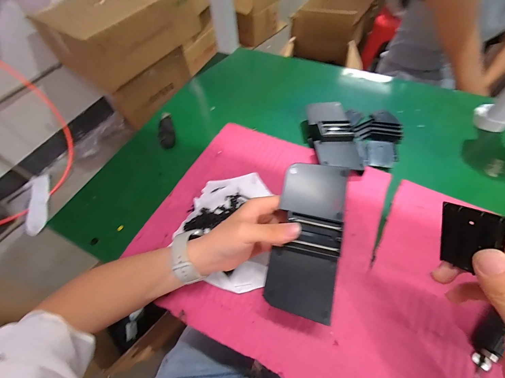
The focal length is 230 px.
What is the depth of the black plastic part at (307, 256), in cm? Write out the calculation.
Edge pixels: (318, 164), (296, 315)
Actual span ≈ 16.7 cm
Span in the image = √((318 - 296)² + (315 - 164)²) = 153 px
Depth = focal length · actual span / span in the image = 230 · 16.7 / 153 = 25.1 cm
